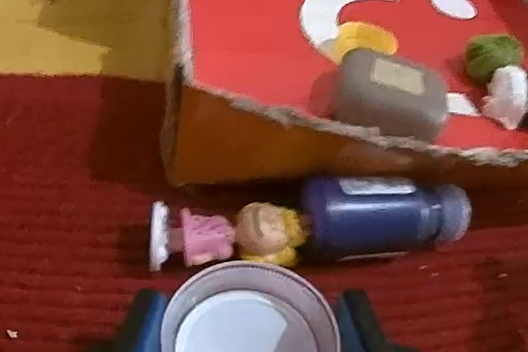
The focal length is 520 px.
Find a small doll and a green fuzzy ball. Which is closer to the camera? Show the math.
Small doll: pixel (271, 232), depth ≈ 15.5 cm
Green fuzzy ball: pixel (488, 51), depth ≈ 24.7 cm
Depths: 15.5 < 24.7
Closer to the camera: small doll
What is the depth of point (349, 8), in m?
0.295
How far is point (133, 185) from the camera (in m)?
0.181
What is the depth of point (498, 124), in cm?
23.3
